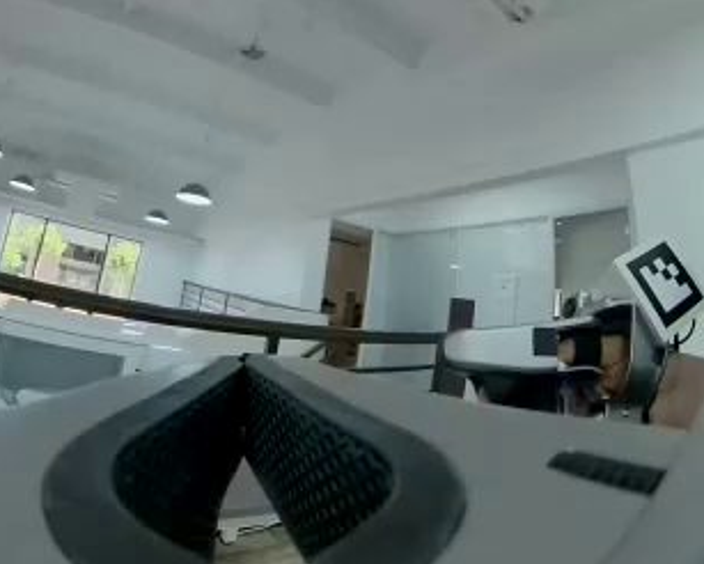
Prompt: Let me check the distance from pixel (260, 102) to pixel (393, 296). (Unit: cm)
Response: approximately 398.0cm

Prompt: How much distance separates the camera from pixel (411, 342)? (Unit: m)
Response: approximately 2.783m

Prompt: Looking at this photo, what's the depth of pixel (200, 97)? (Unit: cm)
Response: approximately 432.6cm

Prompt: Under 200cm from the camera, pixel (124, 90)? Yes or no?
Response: no

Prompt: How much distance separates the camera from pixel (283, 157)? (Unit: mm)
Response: approximately 5486mm

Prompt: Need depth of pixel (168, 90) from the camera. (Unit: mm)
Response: approximately 4100mm

